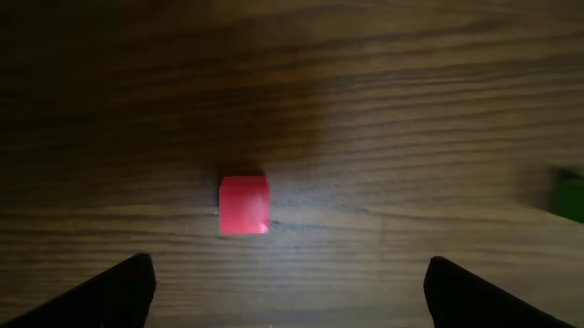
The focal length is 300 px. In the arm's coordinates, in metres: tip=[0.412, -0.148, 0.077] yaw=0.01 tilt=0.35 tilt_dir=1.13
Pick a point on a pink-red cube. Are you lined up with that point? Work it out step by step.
Pink-red cube: pixel (245, 205)
Where the gripper would land: (270, 214)
Gap right in the picture ≈ -0.014 m
Gap up in the picture ≈ 0.006 m
Picture right, in the arm's axes = (cos(yaw), sin(yaw)) = (cos(0.01), sin(0.01)) = (1.000, 0.010)
Picture up, in the arm's axes = (-sin(yaw), cos(yaw)) = (-0.010, 1.000)
Move = gap right × picture right + gap up × picture up = -0.014 × (1.000, 0.010) + 0.006 × (-0.010, 1.000) = (-0.014, 0.006) m
New position = tip + move = (0.412, -0.148) + (-0.014, 0.006) = (0.398, -0.142) m
Length of the move = √((-0.014)² + 0.006²) = 0.015 m
Lined up (within 0.02 m)? 0.015 < 0.02, so yes
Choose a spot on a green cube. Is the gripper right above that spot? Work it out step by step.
Green cube: pixel (570, 193)
Where the gripper would land: (270, 214)
Gap right in the picture ≈ 0.204 m
Gap up in the picture ≈ 0.007 m
Picture right, in the arm's axes = (cos(yaw), sin(yaw)) = (cos(0.01), sin(0.01)) = (1.000, 0.010)
Picture up, in the arm's axes = (-sin(yaw), cos(yaw)) = (-0.010, 1.000)
Move = gap right × picture right + gap up × picture up = 0.204 × (1.000, 0.010) + 0.007 × (-0.010, 1.000) = (0.204, 0.009) m
New position = tip + move = (0.412, -0.148) + (0.204, 0.009) = (0.616, -0.139) m
Length of the move = √(0.204² + 0.009²) = 0.204 m
Lined up (within 0.02 m)? 0.204 ≥ 0.02, so no
